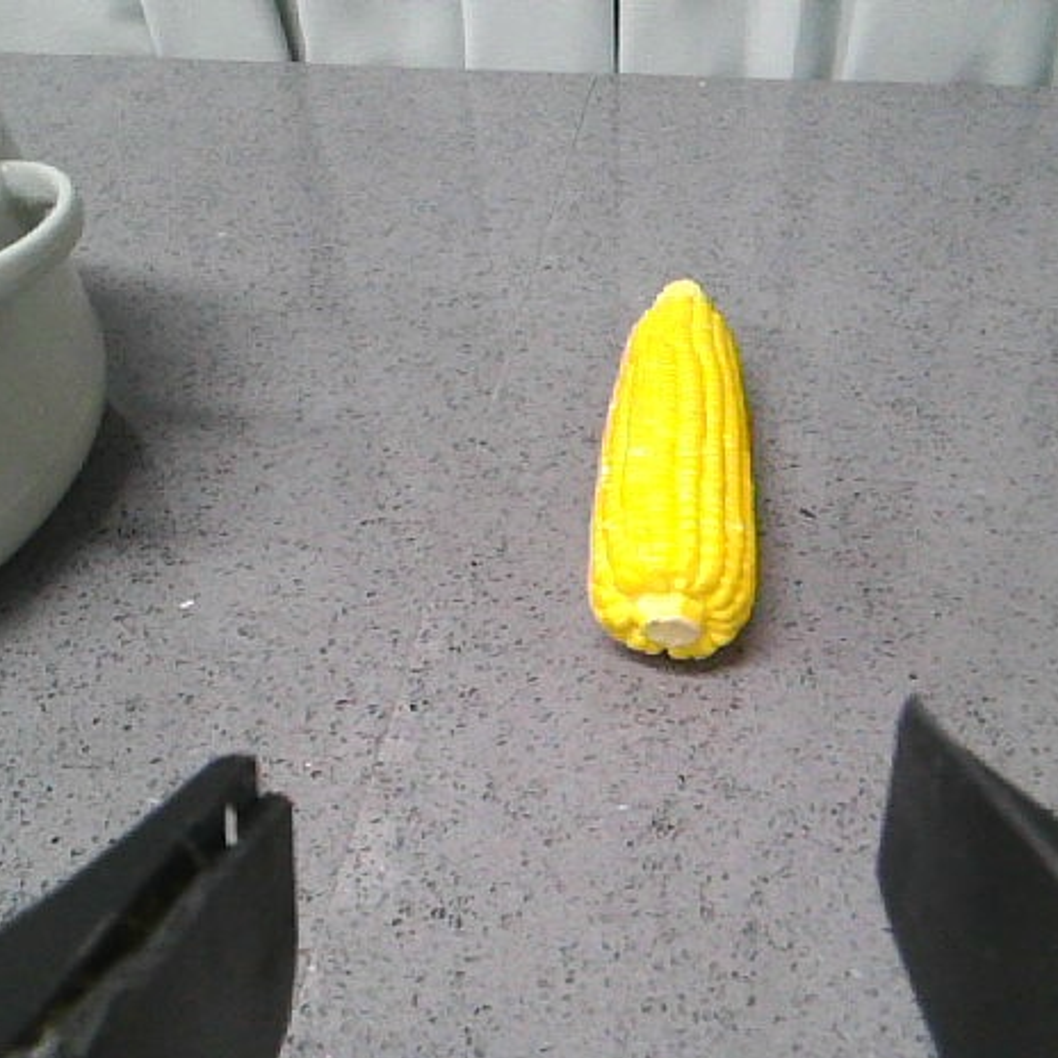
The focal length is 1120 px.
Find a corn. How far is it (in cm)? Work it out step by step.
Location: (673, 541)
Edge pixels: (600, 469), (751, 469)
Span in the image = 751 − 600 = 151 px
True span ≈ 4.8 cm
Distance = focal length × true span / span in the image = 1120 × 4.8 / 151 = 35.6 cm
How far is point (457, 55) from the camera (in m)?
0.677
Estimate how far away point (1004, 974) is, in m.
0.088
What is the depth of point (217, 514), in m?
0.407
